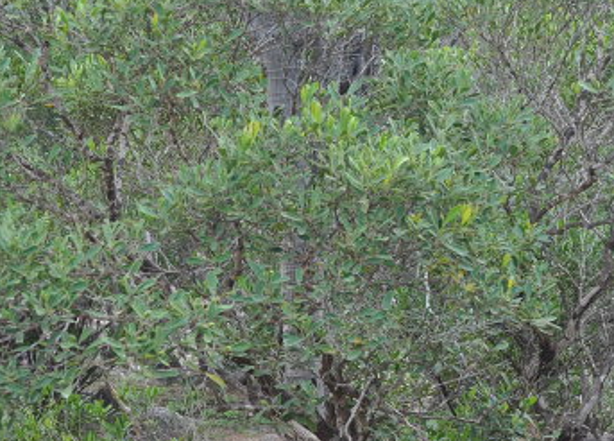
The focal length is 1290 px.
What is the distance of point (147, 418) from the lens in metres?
6.38

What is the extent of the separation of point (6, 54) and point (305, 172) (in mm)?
1792

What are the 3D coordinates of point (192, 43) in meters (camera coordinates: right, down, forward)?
(-0.42, -0.65, 4.87)

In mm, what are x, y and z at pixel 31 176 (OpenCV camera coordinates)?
(-1095, -173, 5292)

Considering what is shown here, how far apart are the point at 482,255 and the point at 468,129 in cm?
67

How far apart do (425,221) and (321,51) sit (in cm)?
143

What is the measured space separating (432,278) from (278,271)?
55cm

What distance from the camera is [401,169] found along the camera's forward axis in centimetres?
421

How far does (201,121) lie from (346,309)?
1.12 metres

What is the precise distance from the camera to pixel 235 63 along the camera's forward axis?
17.1 feet

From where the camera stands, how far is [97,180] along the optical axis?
18.3 feet

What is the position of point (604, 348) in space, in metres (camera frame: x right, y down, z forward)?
(1.34, 0.58, 5.74)

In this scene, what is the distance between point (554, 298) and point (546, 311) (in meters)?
0.63

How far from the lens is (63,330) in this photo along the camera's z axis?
15.0ft

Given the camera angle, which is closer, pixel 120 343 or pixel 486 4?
pixel 120 343

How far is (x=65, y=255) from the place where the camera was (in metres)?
4.60

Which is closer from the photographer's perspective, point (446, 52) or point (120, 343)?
point (120, 343)

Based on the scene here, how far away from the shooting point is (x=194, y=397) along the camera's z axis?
5.11 meters

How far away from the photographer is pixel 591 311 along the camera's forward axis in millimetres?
5663

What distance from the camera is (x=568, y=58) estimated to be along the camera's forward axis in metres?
5.33

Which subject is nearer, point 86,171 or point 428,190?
point 428,190
